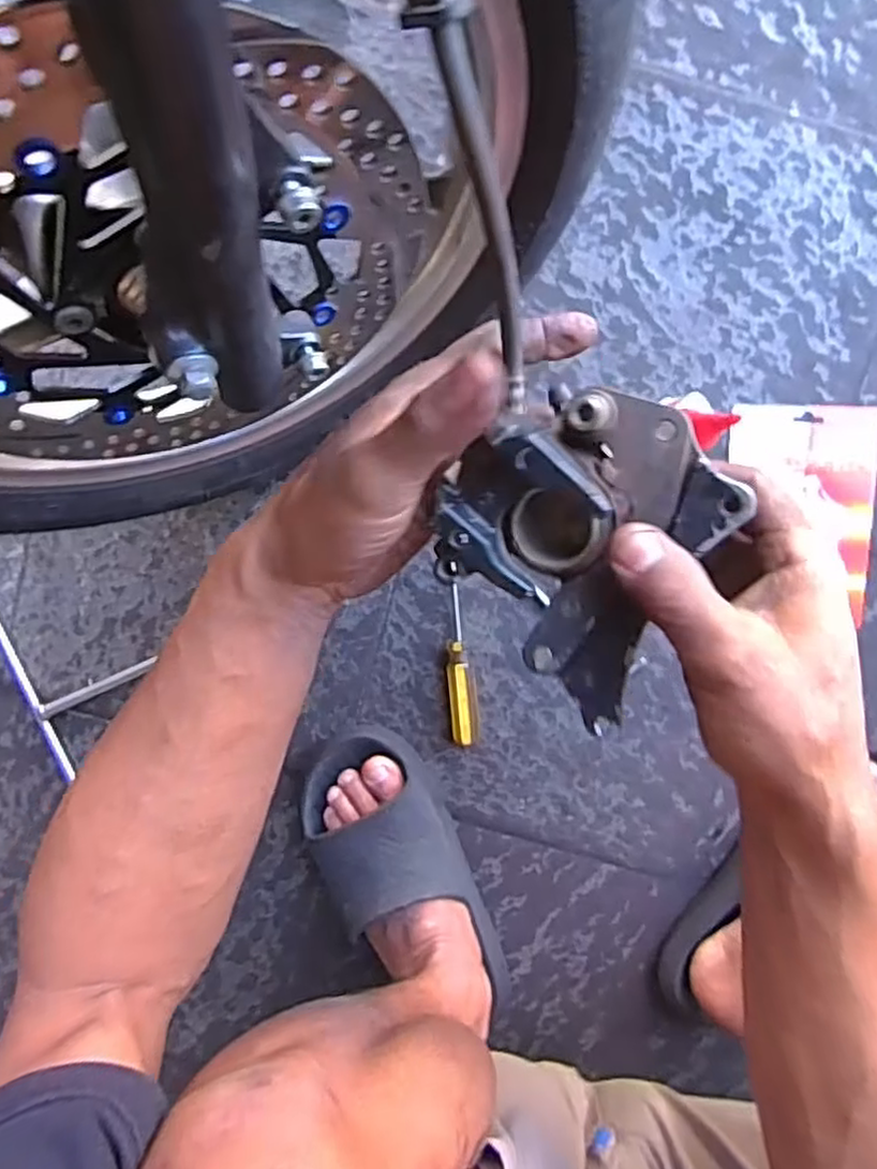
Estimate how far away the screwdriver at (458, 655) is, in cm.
60.6
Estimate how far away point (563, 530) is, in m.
0.264
